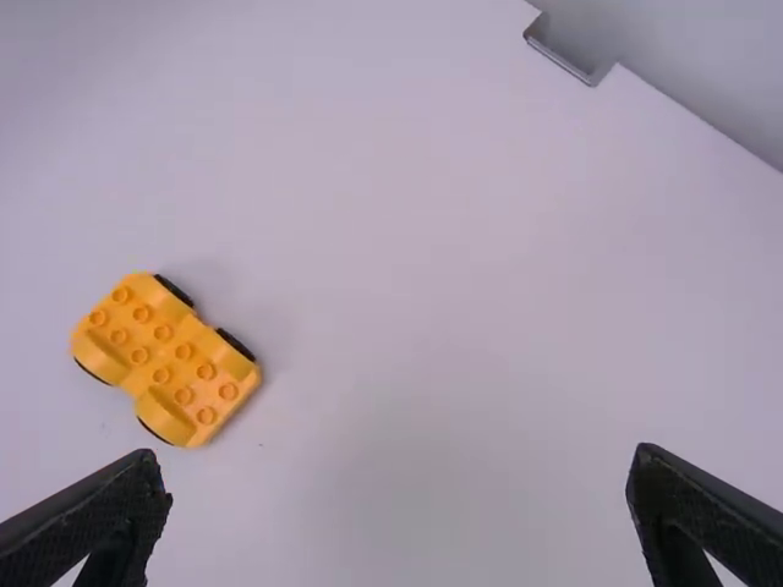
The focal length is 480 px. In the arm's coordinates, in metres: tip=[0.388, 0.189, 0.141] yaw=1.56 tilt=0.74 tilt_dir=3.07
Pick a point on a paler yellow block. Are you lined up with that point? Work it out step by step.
Paler yellow block: pixel (142, 341)
Where the gripper would land if lowered straight down: (379, 453)
Offset right in the image ≈ -0.126 m
Offset up in the image ≈ 0.058 m
Image right, in the arm's axes = (cos(yaw), sin(yaw)) = (cos(1.56), sin(1.56)) = (0.011, 1.000)
Image up, in the arm's axes = (-sin(yaw), cos(yaw)) = (-1.000, 0.011)
Move = offset right × image right + offset up × image up = -0.126 × (0.011, 1.000) + 0.058 × (-1.000, 0.011) = (-0.059, -0.125) m
Target = tip + move = (0.388, 0.189) + (-0.059, -0.125) = (0.329, 0.064) m
Distance to move = √((-0.059)² + (-0.125)²) = 0.138 m
Lined up (within 0.02 m)? 0.138 ≥ 0.02, so no
